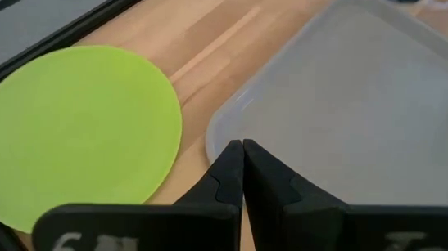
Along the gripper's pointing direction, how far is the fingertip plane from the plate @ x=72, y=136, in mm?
207 mm.
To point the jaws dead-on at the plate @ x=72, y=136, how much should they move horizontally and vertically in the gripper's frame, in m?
Move the gripper 0.191 m left and 0.097 m down.
